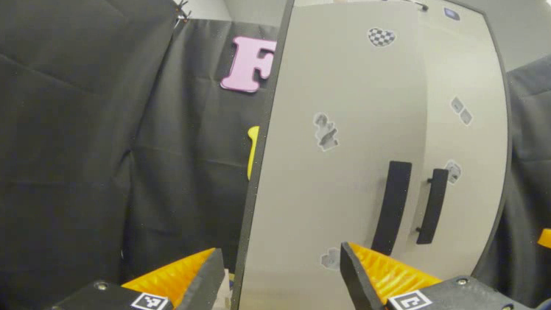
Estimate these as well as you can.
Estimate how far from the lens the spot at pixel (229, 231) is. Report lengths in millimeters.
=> 1004
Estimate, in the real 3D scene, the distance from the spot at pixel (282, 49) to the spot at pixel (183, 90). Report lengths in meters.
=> 0.806
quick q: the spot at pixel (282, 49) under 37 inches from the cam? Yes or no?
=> yes
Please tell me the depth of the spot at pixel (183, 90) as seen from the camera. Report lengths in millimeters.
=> 1078
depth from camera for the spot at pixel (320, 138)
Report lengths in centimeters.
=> 36.6
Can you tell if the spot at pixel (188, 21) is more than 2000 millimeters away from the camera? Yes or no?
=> no
